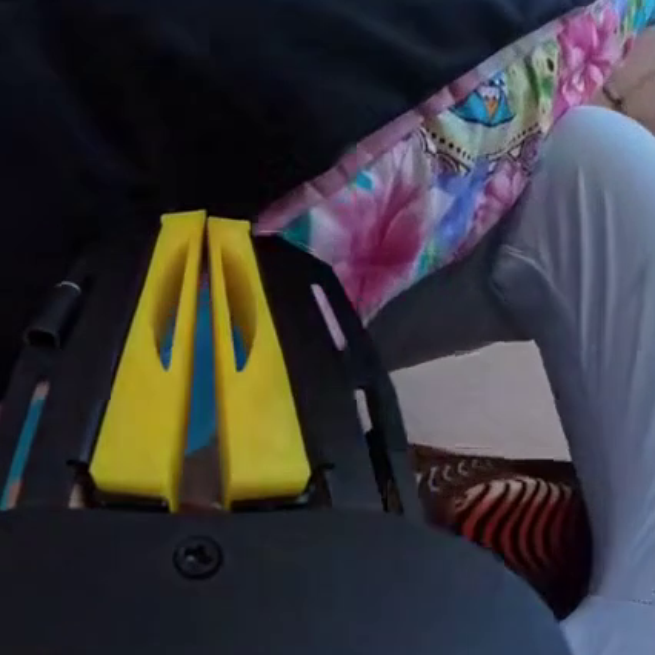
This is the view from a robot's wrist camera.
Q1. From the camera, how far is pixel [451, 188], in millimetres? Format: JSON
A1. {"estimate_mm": 261}

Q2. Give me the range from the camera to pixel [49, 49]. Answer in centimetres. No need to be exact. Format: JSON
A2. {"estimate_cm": 12}

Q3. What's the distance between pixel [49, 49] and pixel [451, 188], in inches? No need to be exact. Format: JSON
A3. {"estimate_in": 9}

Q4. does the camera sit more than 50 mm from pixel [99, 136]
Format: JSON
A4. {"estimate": true}

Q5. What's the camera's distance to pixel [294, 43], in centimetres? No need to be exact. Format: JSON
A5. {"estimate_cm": 17}

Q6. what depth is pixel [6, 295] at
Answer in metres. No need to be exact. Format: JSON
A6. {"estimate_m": 0.13}

